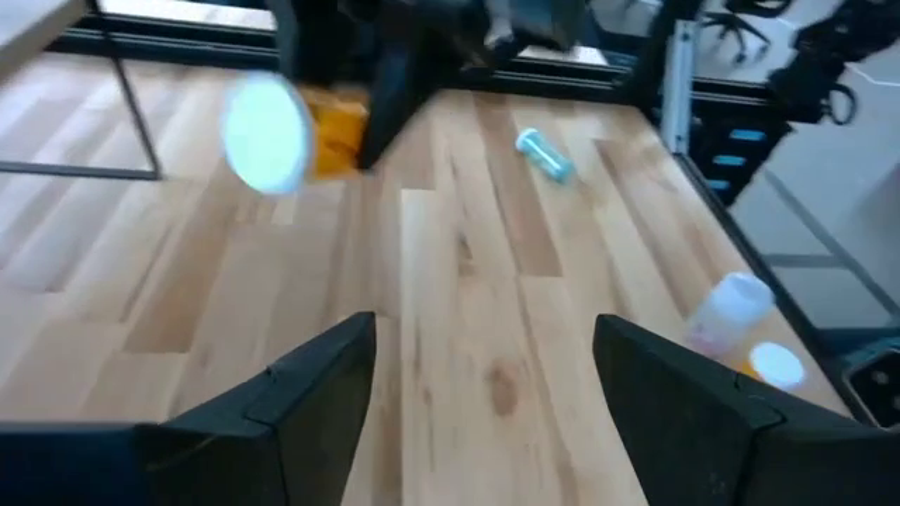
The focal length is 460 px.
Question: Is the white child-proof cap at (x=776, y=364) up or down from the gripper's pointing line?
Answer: You'd move down.

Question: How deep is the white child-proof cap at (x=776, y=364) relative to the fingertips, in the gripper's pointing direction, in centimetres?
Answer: That'd be 13.2cm.

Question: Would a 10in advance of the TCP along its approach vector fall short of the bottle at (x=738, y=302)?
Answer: no

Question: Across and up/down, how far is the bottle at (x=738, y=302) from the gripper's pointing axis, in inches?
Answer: Move the gripper 7.1in to the right and 3.0in down.

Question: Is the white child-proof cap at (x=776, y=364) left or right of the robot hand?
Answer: right

